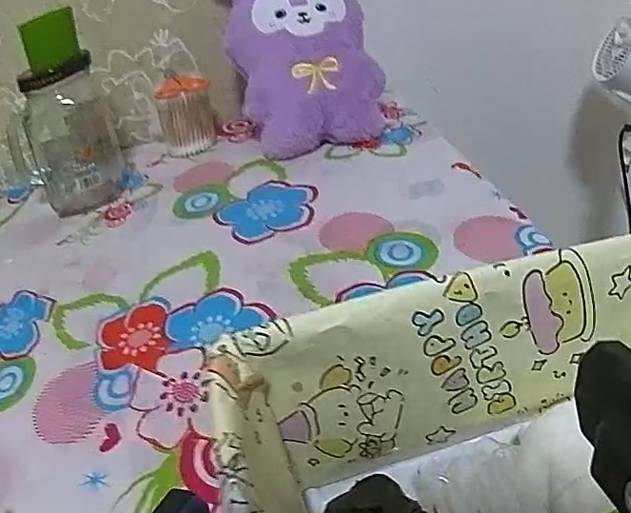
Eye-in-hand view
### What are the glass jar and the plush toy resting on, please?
They are resting on a table covered with a colorful floral tablecloth.

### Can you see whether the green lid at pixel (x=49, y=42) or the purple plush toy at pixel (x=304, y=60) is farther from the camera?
The purple plush toy.

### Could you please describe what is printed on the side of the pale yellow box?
The box is printed with the words "Happy Birthday" along with cartoon drawings such as a cake and stars.

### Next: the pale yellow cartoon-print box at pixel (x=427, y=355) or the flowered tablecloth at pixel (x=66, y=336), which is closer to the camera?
The pale yellow cartoon-print box.

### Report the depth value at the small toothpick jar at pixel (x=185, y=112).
22.4 inches.

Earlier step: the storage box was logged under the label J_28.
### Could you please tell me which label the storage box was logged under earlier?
The storage box was logged under the label J_28.

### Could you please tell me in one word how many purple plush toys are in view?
One

